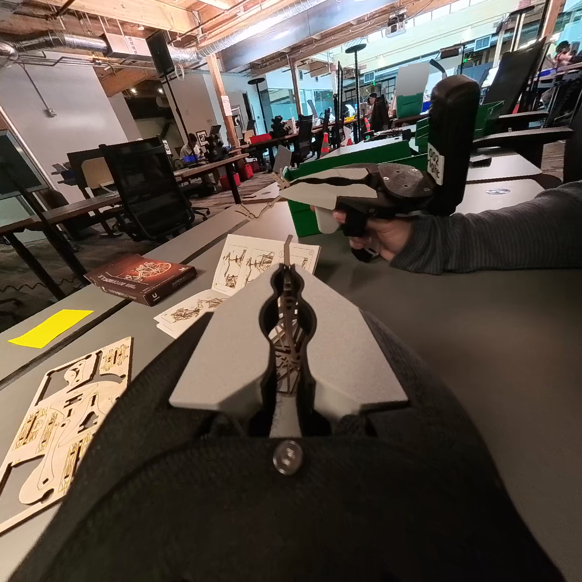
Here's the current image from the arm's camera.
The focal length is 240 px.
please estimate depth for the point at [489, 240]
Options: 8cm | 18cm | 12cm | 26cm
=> 26cm
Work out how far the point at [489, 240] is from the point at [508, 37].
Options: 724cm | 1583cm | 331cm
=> 724cm
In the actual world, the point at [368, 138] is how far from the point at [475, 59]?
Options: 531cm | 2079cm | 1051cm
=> 531cm
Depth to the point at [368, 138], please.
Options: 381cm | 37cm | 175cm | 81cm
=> 175cm
